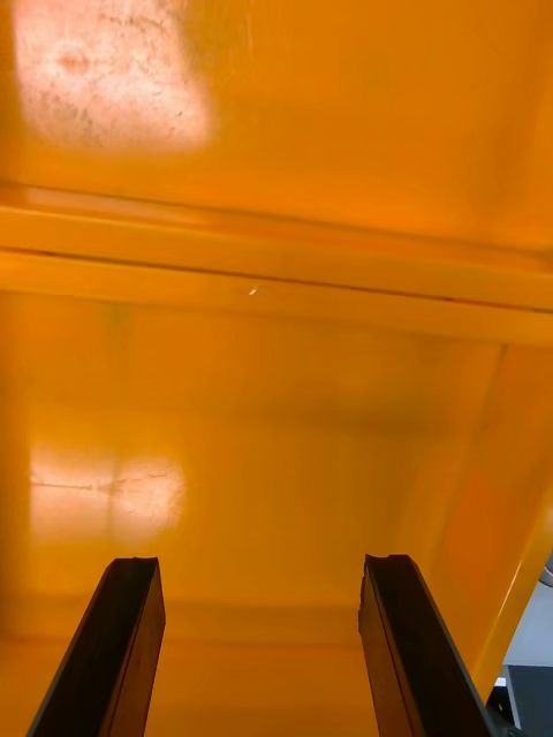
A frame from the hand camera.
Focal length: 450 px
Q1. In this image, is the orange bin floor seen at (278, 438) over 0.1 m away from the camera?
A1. yes

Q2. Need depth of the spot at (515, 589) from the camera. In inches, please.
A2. Close to 9.7 in.

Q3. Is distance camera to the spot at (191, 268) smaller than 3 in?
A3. no

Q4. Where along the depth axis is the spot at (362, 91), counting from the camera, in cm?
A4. That's 21.4 cm.

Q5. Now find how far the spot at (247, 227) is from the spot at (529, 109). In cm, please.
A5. ~15.2 cm

